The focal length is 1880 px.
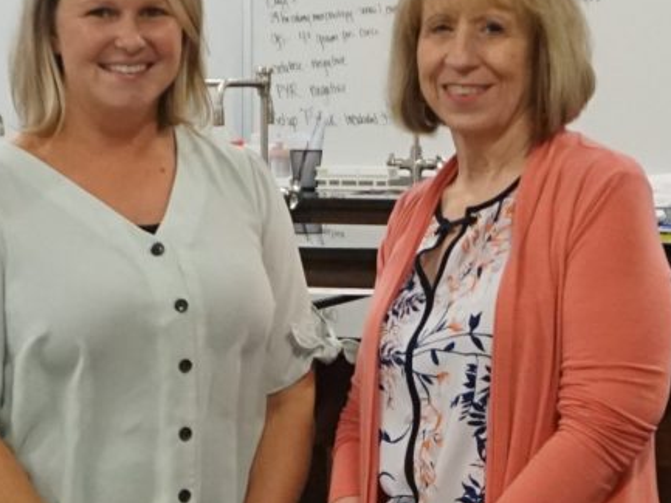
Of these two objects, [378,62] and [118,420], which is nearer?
[118,420]

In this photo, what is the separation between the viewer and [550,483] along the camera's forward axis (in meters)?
1.58

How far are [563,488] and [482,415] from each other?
0.10 meters

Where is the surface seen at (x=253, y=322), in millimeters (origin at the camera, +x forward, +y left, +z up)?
(1828, 80, -69)

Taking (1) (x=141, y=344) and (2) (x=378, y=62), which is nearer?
(1) (x=141, y=344)

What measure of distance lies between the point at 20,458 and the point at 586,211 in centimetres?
60

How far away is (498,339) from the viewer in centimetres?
161

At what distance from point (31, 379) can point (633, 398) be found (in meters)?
0.56

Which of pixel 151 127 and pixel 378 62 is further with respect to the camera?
pixel 378 62

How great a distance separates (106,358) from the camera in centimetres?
176

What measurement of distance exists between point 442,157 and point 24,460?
159 inches

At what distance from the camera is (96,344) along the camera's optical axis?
175cm

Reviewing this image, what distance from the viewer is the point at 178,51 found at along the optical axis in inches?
72.0

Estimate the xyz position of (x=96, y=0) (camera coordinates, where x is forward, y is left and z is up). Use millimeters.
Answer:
(1762, 223, 235)

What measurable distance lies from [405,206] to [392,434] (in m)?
0.23

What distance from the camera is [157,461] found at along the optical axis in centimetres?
179

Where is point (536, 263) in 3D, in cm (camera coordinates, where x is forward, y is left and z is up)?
(160, -17, -1)

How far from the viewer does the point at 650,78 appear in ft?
21.4

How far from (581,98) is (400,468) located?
0.37m

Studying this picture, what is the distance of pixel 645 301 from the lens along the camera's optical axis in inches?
62.4

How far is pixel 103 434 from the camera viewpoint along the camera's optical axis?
179 cm
